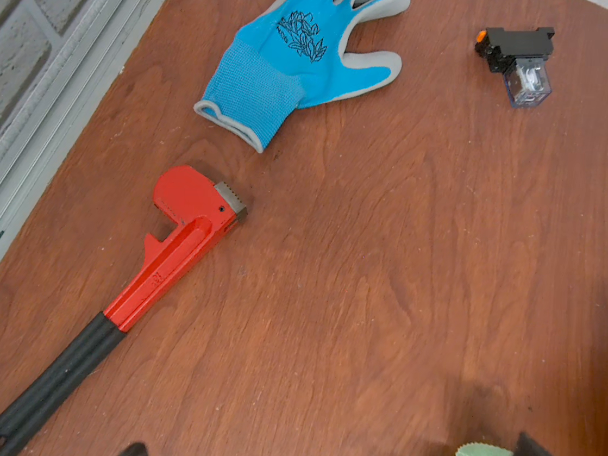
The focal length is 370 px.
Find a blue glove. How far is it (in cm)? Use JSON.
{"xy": [285, 69], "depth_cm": 31.2}
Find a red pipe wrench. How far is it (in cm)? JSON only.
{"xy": [202, 205], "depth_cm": 26.4}
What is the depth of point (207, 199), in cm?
26.6
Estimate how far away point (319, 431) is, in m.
0.254
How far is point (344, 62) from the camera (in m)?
0.317
